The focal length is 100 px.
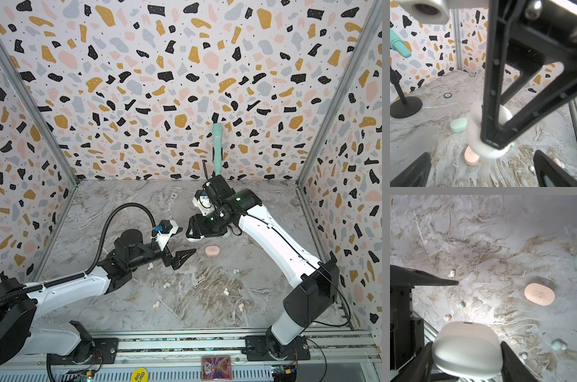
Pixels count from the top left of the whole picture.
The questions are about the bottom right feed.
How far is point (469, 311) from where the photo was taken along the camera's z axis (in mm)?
341

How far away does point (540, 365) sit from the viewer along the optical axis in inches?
11.61

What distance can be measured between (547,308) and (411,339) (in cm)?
29.2

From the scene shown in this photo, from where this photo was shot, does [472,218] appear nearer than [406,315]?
No

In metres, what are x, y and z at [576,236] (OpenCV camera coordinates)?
(0.191, -0.102, 0.254)

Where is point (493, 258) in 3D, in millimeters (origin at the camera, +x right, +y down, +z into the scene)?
(25, -79, 305)

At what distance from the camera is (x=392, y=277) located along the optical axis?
0.094m

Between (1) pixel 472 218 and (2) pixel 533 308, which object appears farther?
(1) pixel 472 218

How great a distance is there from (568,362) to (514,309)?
154 mm

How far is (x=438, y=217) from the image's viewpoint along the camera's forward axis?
34.6 centimetres

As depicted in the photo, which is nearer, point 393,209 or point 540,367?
point 540,367

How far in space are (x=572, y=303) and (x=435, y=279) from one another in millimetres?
294

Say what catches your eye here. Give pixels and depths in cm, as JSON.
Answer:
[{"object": "white charging case", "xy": [467, 350], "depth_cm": 7.8}]

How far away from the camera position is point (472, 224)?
12.37 inches

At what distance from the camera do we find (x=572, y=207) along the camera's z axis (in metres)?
0.251

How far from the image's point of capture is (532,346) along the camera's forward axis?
29.6 centimetres

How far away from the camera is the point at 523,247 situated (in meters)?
0.282

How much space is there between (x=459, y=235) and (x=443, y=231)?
6.8 centimetres
